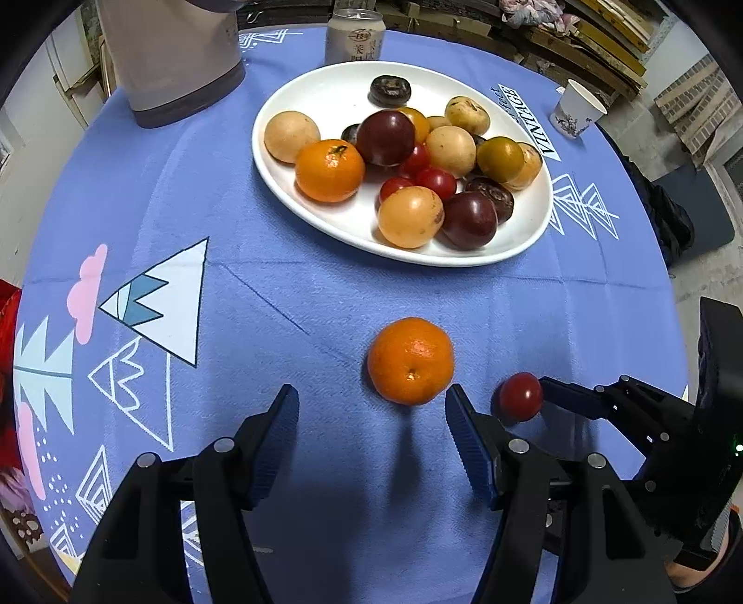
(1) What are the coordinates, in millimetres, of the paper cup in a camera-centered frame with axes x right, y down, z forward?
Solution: (290, -295, 261)
